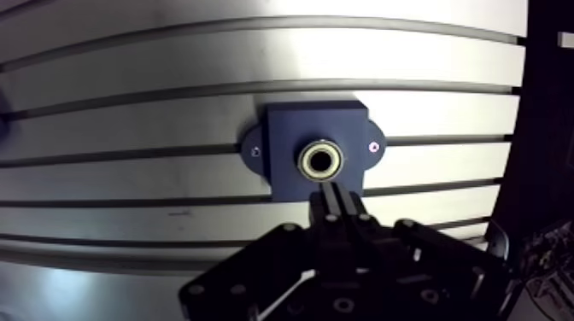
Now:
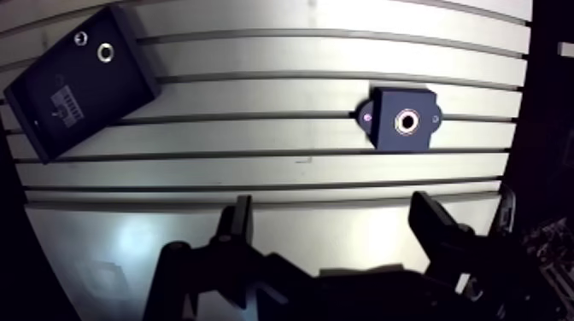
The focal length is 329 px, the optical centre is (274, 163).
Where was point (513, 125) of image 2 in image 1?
[507, 145]
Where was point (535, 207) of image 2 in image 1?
[537, 212]
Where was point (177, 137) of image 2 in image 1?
[35, 183]
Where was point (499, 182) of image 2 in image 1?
[486, 224]
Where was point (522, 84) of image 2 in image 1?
[519, 83]
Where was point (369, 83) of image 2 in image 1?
[254, 99]
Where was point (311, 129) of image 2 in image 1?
[179, 171]
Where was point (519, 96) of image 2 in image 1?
[515, 101]
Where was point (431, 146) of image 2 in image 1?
[369, 187]
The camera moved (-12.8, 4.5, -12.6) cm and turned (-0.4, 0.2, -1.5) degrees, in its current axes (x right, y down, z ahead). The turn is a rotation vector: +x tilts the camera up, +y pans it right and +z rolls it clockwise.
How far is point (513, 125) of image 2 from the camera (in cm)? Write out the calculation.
Same point in image 1: (507, 145)
Lens distortion: too large to triangulate
Estimated depth ≈ 40.4 cm
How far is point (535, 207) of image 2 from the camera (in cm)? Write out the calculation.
Same point in image 1: (537, 212)
Lens distortion: too large to triangulate
Estimated depth ≈ 162.4 cm
